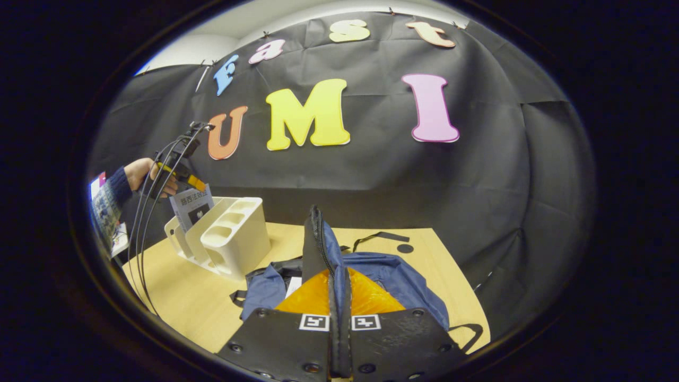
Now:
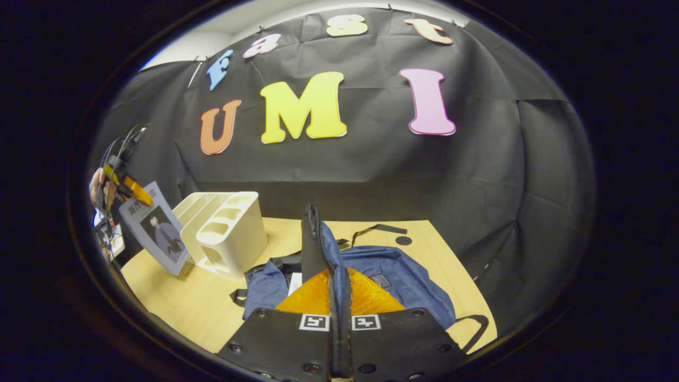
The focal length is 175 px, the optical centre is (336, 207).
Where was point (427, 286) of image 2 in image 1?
[423, 295]
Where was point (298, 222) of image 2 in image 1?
[301, 227]
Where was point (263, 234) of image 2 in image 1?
[266, 239]
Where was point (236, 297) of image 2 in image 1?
[236, 298]
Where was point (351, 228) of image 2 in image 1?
[353, 236]
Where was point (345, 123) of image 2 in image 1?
[348, 131]
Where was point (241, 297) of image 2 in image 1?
[240, 298]
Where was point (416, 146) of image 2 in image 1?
[419, 153]
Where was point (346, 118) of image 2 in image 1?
[349, 125]
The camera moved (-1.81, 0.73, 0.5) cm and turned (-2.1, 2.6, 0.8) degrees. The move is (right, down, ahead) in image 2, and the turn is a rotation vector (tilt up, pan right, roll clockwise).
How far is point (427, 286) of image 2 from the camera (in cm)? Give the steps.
Same point in image 1: (423, 295)
Lens distortion: too large to triangulate
Depth by eye ≈ 28.3 cm
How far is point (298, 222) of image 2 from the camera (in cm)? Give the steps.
Same point in image 1: (301, 227)
Lens distortion: small
Without the rotation = (301, 227) rotated by (2.1, -2.6, -0.8) degrees = (293, 221)
Shift in x = 293 − 298 = -5 px, too small to triangulate
Depth by eye ≈ 69.6 cm
